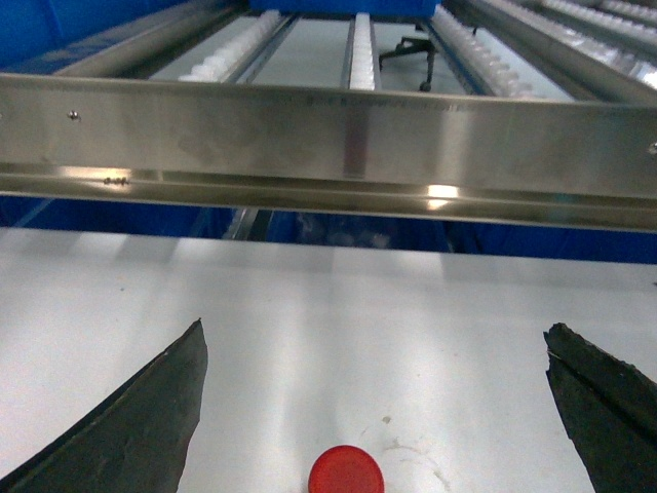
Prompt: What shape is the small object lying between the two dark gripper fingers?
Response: Round, like a disc

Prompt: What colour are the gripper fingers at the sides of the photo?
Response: Black

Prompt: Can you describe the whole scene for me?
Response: A pale, slightly marked work surface fills the lower part of the view, with a small round object on it and two dark gripper fingers reaching in from the sides. Behind it is a shiny metal rail, and beyond that are more metal rails with rows of white rollers and some blue areas.

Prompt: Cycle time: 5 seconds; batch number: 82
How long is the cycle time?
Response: The cycle time is 5 seconds.

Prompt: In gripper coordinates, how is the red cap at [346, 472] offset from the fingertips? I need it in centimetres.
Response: 0 cm to the left, then 13 cm down, then 5 cm forward

